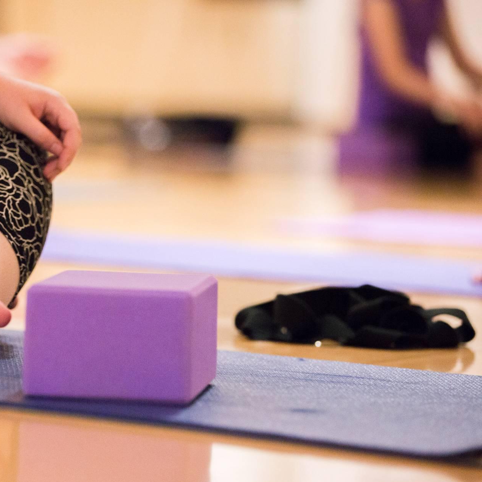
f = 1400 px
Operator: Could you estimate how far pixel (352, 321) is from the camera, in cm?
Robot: approximately 164.6 centimeters
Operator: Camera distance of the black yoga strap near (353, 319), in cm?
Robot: approximately 164.4 centimeters
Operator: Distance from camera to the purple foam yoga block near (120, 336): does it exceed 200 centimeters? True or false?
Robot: false
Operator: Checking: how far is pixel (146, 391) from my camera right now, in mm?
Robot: approximately 1245 millimeters
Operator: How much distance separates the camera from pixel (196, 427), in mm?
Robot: approximately 1190 millimeters
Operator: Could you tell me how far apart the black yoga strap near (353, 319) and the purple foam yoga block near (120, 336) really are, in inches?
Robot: approximately 19.8 inches
